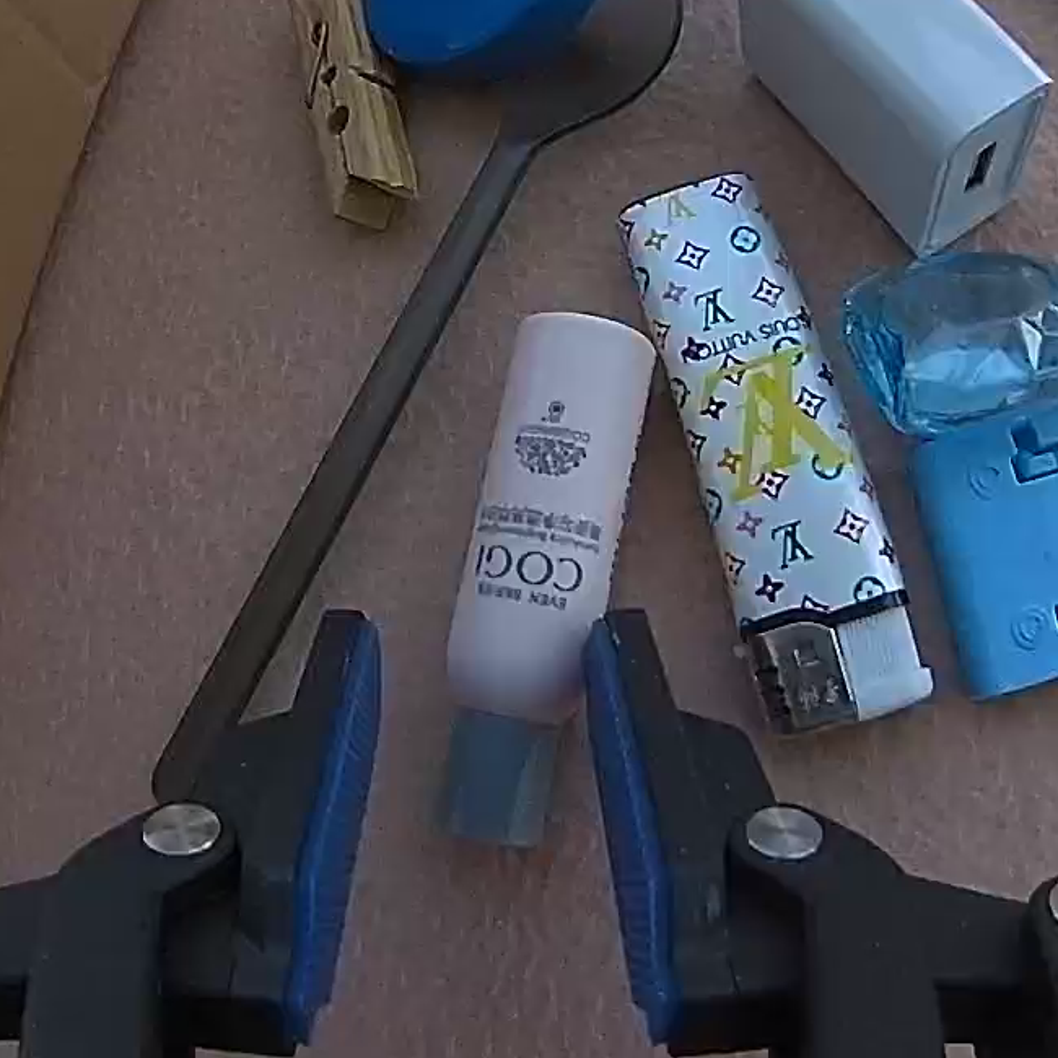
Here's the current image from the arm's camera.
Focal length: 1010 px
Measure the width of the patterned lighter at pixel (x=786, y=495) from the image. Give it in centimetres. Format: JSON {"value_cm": 2.2}
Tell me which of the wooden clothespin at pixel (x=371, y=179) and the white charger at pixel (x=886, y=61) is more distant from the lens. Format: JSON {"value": "wooden clothespin"}
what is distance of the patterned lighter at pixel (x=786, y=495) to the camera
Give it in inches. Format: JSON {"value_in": 5.1}
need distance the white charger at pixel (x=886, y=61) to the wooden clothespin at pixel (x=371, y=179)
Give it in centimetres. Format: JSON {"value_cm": 8.1}
